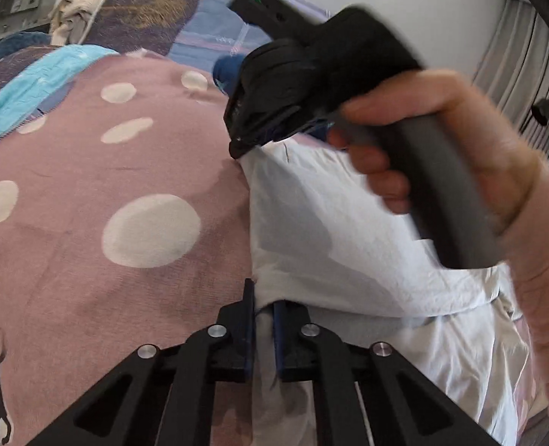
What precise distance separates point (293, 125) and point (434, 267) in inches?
8.90

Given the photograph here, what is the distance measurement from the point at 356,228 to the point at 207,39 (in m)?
0.886

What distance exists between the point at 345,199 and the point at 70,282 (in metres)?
0.238

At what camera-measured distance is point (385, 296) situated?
0.160 meters

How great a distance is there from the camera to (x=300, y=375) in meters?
0.067

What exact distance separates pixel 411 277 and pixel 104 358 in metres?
0.240

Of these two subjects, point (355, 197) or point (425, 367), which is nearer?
point (425, 367)

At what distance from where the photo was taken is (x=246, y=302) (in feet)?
0.335

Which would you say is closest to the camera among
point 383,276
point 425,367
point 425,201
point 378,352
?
point 378,352

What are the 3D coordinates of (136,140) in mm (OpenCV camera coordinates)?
(-145, -87, 203)

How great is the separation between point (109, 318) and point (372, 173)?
151 mm

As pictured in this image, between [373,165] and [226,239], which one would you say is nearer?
[373,165]

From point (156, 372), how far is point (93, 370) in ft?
0.156

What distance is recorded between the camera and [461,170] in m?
0.072

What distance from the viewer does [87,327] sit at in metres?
0.078

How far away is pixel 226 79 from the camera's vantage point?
1.080 feet

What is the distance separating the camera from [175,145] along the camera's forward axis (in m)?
0.212

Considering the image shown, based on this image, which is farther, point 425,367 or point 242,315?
point 425,367

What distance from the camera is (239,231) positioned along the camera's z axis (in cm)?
15.7

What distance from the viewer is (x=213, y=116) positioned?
0.290 m

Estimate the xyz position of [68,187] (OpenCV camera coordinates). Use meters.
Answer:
(-0.170, -0.031, 0.135)

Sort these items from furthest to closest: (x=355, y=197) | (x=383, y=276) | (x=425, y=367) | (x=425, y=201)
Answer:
(x=355, y=197) > (x=383, y=276) > (x=425, y=367) > (x=425, y=201)

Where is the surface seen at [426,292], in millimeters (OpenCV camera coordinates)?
(148, 66, 184)
